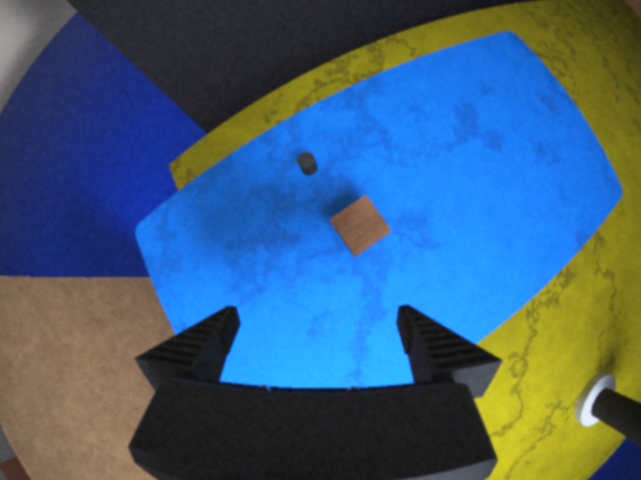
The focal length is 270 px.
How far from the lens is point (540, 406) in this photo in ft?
0.764

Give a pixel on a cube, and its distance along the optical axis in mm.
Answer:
[359, 225], 244 mm

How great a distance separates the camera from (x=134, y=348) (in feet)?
1.497

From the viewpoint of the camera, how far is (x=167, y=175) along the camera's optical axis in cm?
102.4

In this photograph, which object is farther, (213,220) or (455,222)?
(213,220)

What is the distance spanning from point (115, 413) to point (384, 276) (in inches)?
19.95

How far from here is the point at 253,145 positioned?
0.309 meters

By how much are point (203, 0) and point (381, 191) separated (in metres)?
0.489

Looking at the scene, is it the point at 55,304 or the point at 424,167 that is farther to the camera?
the point at 55,304

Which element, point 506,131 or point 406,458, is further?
point 506,131

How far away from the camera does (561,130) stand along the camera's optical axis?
0.264 meters

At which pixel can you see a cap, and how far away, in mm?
(307,163), 273 mm

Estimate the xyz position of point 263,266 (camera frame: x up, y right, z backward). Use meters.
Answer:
(-0.030, -0.063, -0.293)

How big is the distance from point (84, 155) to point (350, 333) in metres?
1.777

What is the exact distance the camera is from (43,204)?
3.811 ft

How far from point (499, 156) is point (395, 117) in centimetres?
14.0

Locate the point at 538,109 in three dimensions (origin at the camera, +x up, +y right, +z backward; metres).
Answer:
(0.190, 0.315, -0.271)

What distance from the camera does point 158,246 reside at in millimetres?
311

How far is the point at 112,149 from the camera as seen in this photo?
1.095 meters
